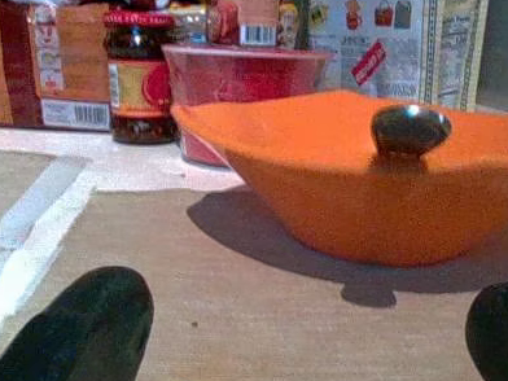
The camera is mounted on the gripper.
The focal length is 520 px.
In a left-right mirrored copy of this photo, which side shows the orange bowl at (360, 205), left or right?
A) right
B) left
B
Would the centre of the photo get closer to the orange bowl at (360, 205) if the orange bowl at (360, 205) were nudged slightly leftward?
A) yes
B) no
A
